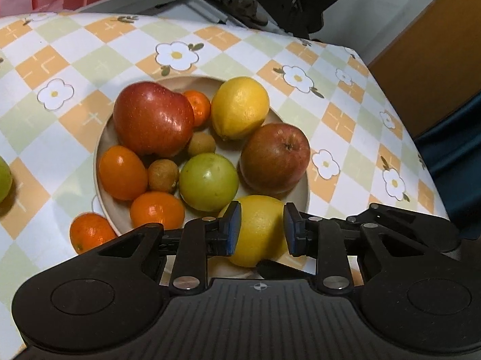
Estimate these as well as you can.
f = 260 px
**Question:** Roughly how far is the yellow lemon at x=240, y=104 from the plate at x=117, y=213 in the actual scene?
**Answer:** 13.7 centimetres

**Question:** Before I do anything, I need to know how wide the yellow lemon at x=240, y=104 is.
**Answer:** 5.4 centimetres

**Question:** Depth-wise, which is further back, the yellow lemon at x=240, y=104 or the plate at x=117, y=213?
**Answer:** the yellow lemon

